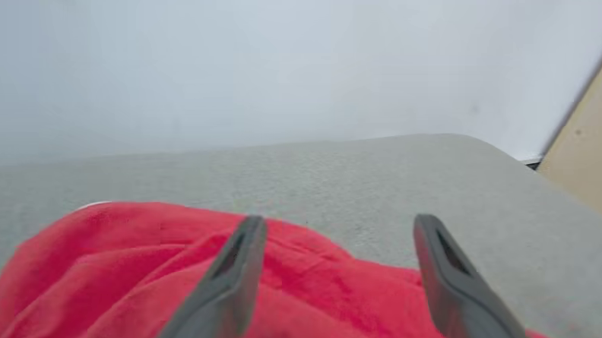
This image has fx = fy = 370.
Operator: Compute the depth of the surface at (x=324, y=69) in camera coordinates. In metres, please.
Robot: Somewhere near 0.681 metres.
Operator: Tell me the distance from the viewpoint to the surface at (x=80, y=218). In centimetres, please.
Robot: About 20.8 centimetres from the camera.
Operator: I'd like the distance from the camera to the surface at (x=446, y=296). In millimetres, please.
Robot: Maybe 78 millimetres.
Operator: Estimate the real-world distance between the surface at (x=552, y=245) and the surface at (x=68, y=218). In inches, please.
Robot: approx 16.7 inches
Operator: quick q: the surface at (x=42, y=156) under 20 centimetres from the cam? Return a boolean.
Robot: false
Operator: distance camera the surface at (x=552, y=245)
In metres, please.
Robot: About 0.373 metres from the camera.
